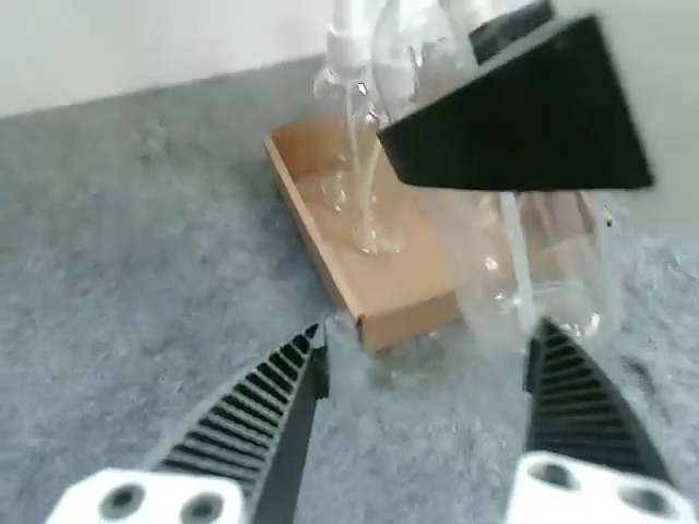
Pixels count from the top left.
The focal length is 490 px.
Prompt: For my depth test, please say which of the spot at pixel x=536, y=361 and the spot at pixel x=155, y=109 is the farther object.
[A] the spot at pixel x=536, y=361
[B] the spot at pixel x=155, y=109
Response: B

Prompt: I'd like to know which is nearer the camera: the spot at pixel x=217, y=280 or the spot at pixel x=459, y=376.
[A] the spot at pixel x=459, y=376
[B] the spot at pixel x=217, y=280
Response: A

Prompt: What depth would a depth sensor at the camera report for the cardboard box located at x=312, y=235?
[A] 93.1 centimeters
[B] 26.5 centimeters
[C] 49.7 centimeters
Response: B

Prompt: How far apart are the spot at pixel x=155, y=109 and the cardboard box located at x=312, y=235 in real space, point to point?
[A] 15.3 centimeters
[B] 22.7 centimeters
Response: B

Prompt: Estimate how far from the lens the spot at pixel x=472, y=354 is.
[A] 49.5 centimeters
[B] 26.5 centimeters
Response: B

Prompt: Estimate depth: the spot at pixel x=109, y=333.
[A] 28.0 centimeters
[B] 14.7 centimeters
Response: A

